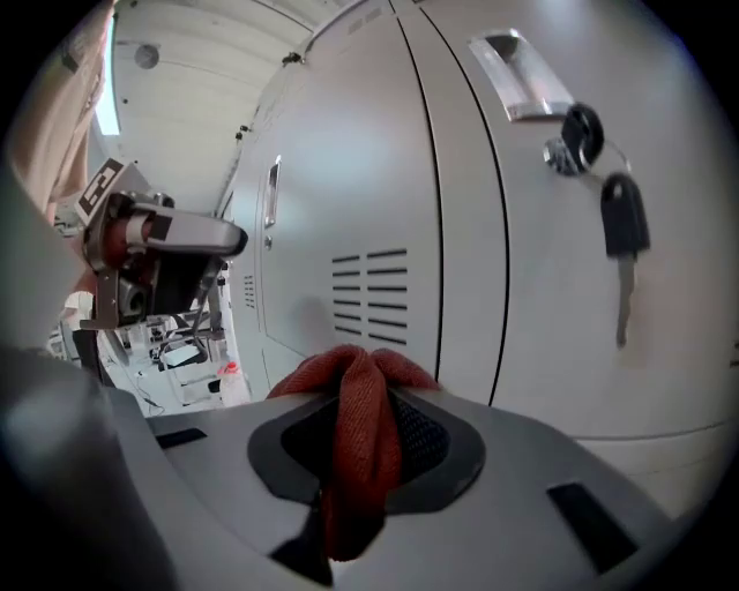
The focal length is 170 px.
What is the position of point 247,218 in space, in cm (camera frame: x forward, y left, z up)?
(29.1, 24.7, 15.5)

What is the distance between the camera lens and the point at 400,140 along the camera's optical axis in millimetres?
93

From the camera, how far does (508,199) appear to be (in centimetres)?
6.4

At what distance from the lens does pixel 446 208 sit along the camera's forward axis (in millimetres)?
83

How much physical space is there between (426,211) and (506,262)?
49 mm

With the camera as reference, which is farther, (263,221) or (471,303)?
(263,221)

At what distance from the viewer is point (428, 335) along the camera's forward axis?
9.5 cm

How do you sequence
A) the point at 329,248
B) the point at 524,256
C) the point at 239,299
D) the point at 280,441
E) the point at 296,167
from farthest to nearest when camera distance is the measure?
the point at 239,299
the point at 296,167
the point at 329,248
the point at 524,256
the point at 280,441

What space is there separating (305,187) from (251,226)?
19.4cm

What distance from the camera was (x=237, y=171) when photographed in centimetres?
39.6

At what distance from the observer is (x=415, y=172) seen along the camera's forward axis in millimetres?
90

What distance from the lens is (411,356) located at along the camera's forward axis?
103mm

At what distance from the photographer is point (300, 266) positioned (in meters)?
0.170

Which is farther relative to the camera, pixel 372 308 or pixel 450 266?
pixel 372 308

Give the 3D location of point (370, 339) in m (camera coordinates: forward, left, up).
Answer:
(0.122, 0.001, -0.031)

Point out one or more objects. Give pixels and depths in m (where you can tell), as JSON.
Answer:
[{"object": "pale grey metal locker doors", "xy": [345, 173], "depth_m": 0.124}, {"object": "red woven cloth", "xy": [357, 432], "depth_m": 0.068}, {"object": "black-headed key", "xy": [625, 237]}, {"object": "round lock", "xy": [575, 134]}, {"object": "recessed metal handle", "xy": [514, 75]}]

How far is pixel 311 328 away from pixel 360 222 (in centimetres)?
11.2

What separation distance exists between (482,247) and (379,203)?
6.9cm
